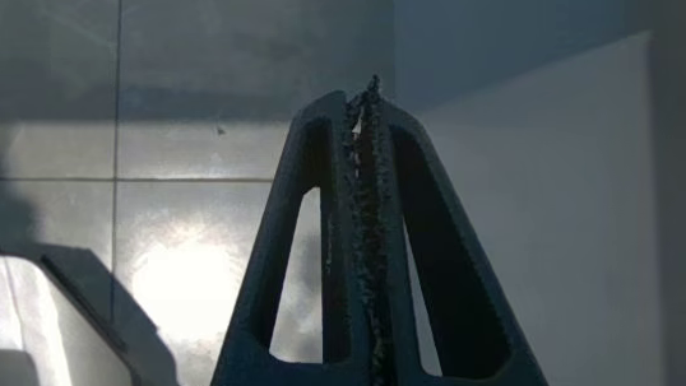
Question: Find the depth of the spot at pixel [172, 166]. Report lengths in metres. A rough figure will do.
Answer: The camera sees the spot at pixel [172, 166] at a depth of 1.10 m.

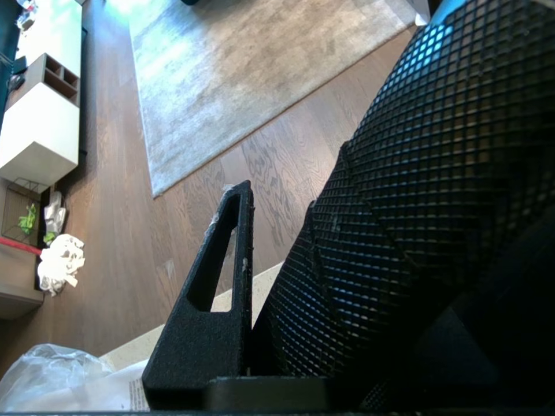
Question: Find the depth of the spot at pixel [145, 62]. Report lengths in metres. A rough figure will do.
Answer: The camera sees the spot at pixel [145, 62] at a depth of 2.81 m.

